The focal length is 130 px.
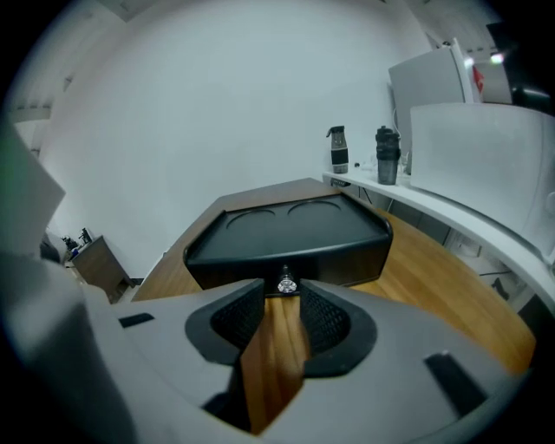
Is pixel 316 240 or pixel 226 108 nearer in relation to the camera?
pixel 316 240

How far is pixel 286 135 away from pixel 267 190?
1.127ft

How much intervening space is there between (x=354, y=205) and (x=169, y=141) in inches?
38.66

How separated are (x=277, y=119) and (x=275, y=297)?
0.820 m

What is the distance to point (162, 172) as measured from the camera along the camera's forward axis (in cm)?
65.3

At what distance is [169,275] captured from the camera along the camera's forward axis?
0.713 ft

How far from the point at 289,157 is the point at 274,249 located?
725 millimetres

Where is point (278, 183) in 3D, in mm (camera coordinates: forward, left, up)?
(798, 0, 221)

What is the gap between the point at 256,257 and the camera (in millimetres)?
133

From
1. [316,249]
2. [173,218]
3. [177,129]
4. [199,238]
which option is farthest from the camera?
[173,218]

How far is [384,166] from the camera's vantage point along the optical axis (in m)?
0.368

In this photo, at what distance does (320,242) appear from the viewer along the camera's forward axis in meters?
0.134

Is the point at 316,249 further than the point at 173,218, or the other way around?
the point at 173,218

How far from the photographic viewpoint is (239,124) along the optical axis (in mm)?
623

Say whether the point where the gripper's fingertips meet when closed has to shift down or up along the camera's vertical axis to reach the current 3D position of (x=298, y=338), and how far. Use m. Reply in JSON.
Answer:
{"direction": "down", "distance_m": 0.070}

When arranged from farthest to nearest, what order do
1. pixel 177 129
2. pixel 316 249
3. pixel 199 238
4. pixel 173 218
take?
pixel 173 218
pixel 177 129
pixel 199 238
pixel 316 249

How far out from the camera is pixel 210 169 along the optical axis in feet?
2.308

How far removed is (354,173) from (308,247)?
692 millimetres

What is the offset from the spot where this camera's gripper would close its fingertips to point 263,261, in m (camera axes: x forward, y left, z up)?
(0.025, 0.009, 0.009)

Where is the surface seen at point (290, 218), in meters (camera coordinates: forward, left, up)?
(0.194, -0.018, 0.001)

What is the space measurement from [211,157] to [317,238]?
78.8cm

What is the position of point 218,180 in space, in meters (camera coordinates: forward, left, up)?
(0.739, 0.368, 0.232)

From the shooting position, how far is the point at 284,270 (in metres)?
0.133

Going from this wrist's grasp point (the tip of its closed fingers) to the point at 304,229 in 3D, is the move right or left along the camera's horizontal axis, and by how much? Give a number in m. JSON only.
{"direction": "right", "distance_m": 0.040}

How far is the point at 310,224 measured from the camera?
0.170 m

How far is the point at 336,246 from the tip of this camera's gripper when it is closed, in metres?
0.072
